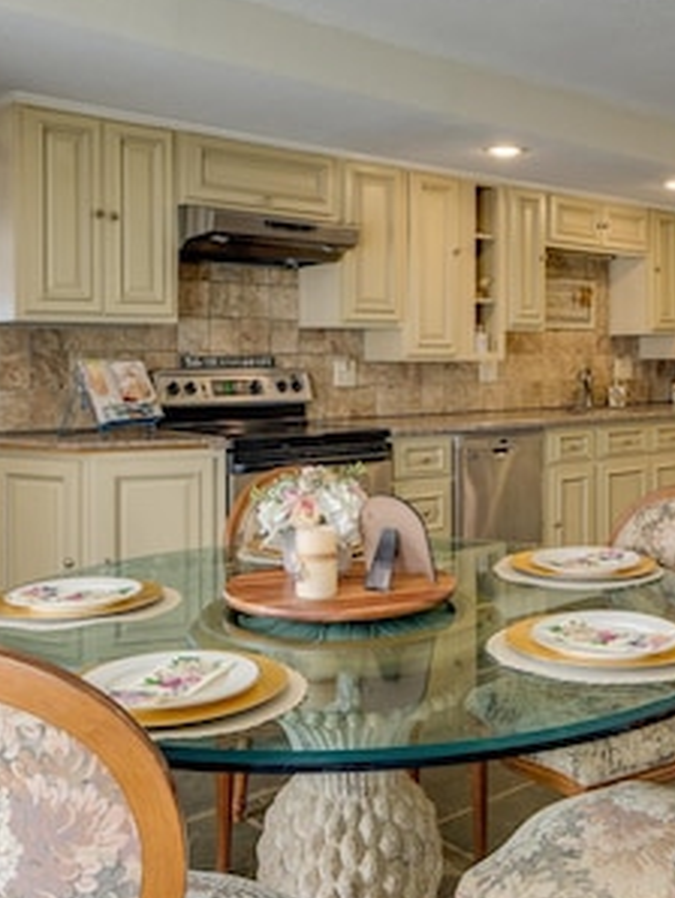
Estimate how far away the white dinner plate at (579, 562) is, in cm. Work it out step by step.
Edges: (528, 562), (645, 562)
Real size ≈ 25.9 cm
Size in pixels = 645 - 528 = 117 px
Focal length ≈ 1060 px
Distance = focal length · real size / size in pixels = 1060 · 25.9 / 117 = 234.6 cm
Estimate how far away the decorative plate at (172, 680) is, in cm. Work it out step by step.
Edges: (91, 685), (257, 666)
Real size ≈ 23.6 cm
Size in pixels = √((257 - 91)² + (685 - 666)²) = 167 px
Distance = focal length · real size / size in pixels = 1060 · 23.6 / 167 = 149.8 cm
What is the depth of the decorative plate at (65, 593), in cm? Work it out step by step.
Edges: (3, 598), (143, 590)
Real size ≈ 26.7 cm
Size in pixels = √((143 - 3)² + (598 - 590)²) = 140 px
Distance = focal length · real size / size in pixels = 1060 · 26.7 / 140 = 202.2 cm
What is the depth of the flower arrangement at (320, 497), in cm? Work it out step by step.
Edges: (255, 498), (367, 497)
Real size ≈ 21.5 cm
Size in pixels = √((367 - 255)² + (498 - 497)²) = 112 px
Distance = focal length · real size / size in pixels = 1060 · 21.5 / 112 = 203.5 cm
